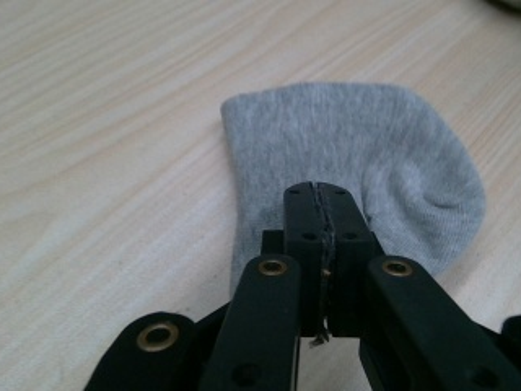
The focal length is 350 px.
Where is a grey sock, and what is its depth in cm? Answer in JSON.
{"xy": [355, 136], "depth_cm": 11.8}
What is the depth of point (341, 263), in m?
0.076
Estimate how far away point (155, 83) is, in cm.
15.9
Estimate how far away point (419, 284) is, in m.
0.066
